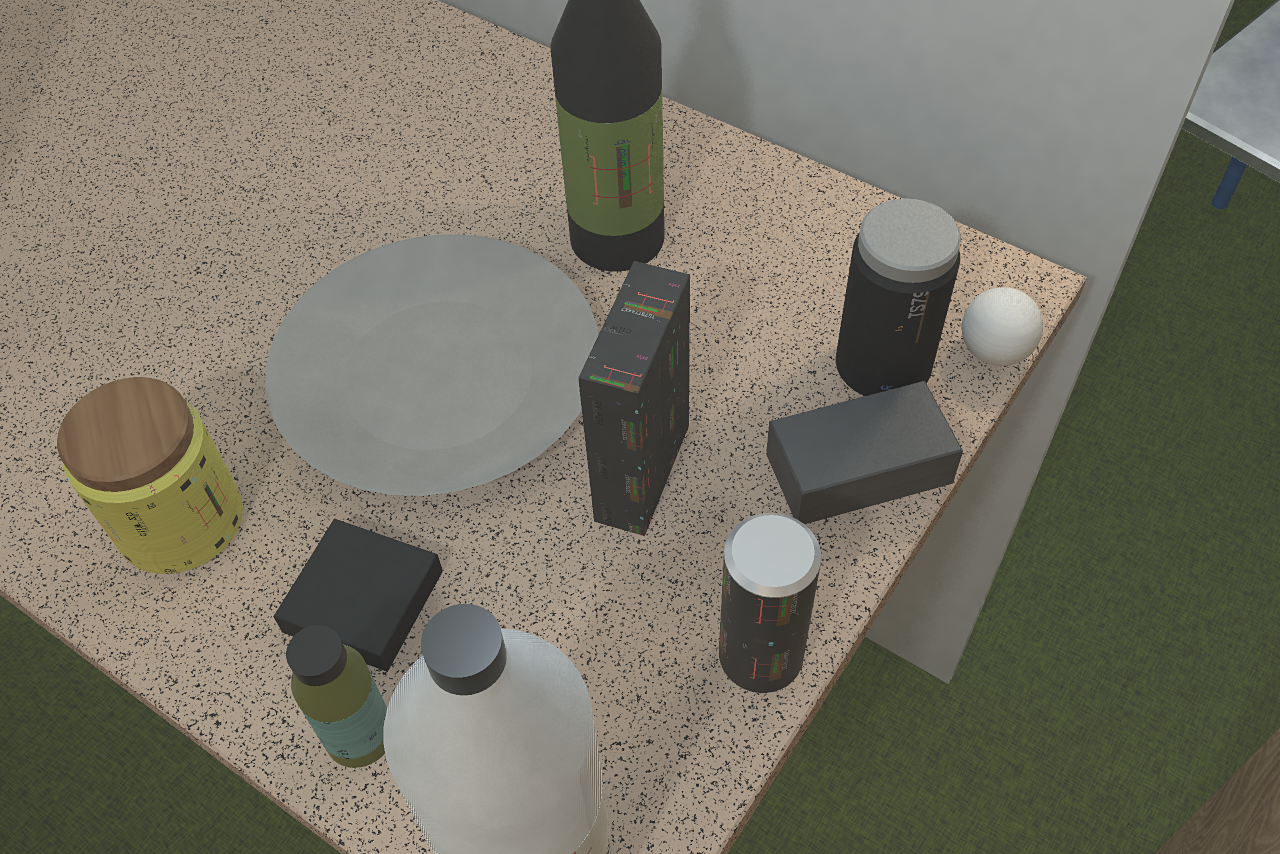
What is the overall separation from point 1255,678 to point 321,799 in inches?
56.95

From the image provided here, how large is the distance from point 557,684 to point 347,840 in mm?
294

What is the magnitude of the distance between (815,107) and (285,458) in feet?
1.869

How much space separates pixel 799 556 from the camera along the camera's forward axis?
68.3 cm

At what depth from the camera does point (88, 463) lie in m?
0.756

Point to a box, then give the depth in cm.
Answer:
[637, 396], 72.1 cm

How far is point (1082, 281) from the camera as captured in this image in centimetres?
97.1

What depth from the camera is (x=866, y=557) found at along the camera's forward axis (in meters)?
0.835

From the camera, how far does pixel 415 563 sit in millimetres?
813

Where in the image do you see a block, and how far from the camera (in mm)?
(862,452), 833 mm

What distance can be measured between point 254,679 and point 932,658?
1.144m

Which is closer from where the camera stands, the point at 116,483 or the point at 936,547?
the point at 116,483

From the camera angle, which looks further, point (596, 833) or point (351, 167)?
point (351, 167)

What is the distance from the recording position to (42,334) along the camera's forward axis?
0.968m

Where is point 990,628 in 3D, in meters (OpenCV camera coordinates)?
(0.501, 0.288, 1.799)

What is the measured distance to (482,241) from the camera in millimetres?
979

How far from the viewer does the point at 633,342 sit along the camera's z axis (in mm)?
739

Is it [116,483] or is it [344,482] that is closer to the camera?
[116,483]

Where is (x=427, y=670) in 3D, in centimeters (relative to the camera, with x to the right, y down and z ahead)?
(-8.3, 9.5, 48.9)
